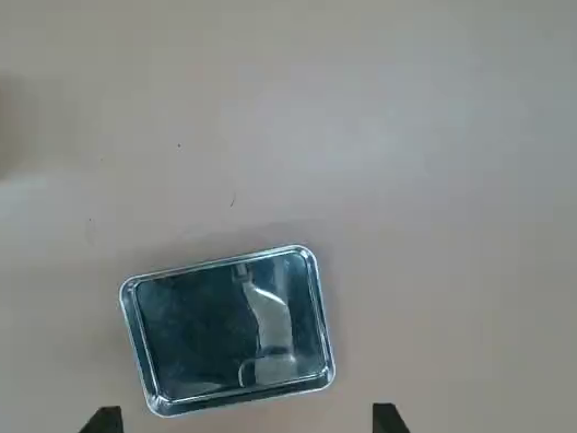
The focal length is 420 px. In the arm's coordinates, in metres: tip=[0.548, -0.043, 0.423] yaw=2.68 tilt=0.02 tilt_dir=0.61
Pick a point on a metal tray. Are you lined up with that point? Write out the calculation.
Metal tray: pixel (227, 330)
Where the gripper would land: (272, 257)
Error right in the image ≈ -0.062 m
Error up in the image ≈ -0.102 m
Image right, in the arm's axes = (cos(yaw), sin(yaw)) = (cos(2.68), sin(2.68)) = (-0.895, 0.445)
Image up, in the arm's axes = (-sin(yaw), cos(yaw)) = (-0.445, -0.895)
Move = error right · image right + error up · image up = -0.062 · (-0.895, 0.445) + (-0.102) · (-0.445, -0.895) = (0.101, 0.064) m
New position = tip + move = (0.548, -0.043) + (0.101, 0.064) = (0.649, 0.021) m
Length of the move = √(0.101² + 0.064²) = 0.120 m
Lined up (within 0.02 m)? 0.120 ≥ 0.02, so no
